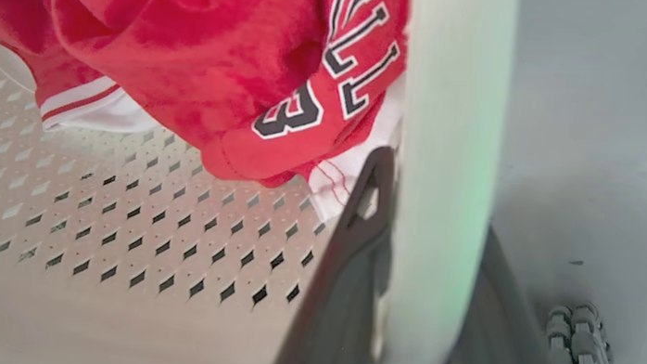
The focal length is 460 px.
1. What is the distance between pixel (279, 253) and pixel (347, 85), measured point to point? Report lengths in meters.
0.075 meters.
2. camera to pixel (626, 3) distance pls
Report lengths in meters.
0.294 meters.
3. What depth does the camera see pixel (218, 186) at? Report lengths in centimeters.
21.9 centimeters.
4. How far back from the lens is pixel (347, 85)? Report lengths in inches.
6.4 inches.
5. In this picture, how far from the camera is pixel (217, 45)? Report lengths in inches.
6.7 inches.
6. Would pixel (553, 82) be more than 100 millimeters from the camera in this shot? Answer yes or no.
Yes.
